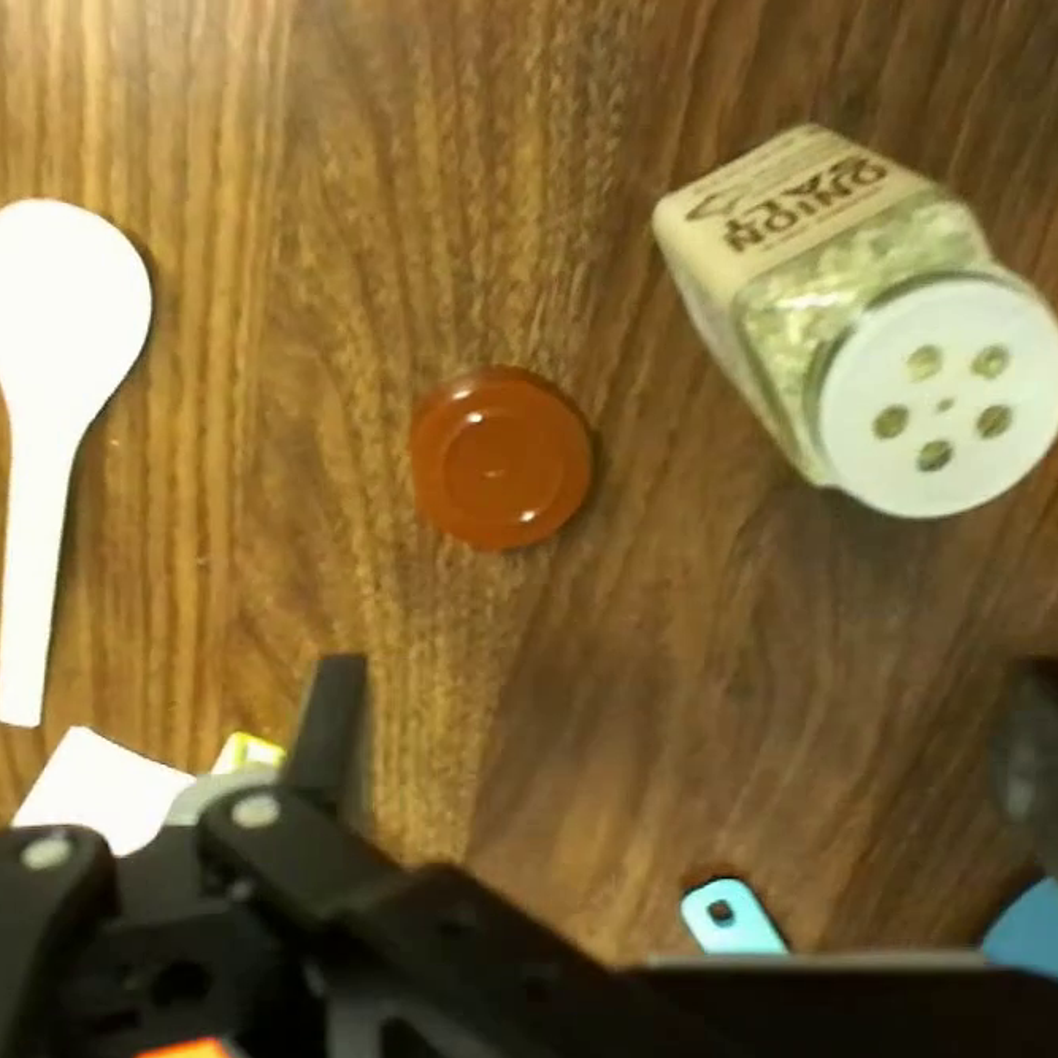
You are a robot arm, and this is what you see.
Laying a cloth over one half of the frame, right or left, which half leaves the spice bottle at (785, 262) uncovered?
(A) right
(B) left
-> B
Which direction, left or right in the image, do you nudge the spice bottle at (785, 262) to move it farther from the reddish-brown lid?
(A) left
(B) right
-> B
